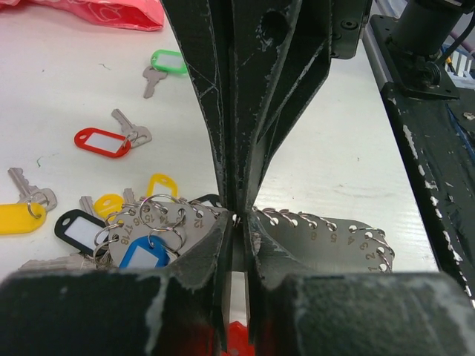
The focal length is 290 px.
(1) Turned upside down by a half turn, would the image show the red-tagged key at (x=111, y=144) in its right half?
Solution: Yes.
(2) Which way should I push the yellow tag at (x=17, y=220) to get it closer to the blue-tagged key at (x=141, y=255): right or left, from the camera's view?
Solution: Right.
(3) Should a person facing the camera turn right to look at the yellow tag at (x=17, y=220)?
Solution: Yes.
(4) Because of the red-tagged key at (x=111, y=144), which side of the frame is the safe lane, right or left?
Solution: Right.
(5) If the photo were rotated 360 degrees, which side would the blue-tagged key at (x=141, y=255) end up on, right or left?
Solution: Left.
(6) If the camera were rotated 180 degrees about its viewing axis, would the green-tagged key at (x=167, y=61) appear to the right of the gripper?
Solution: Yes.
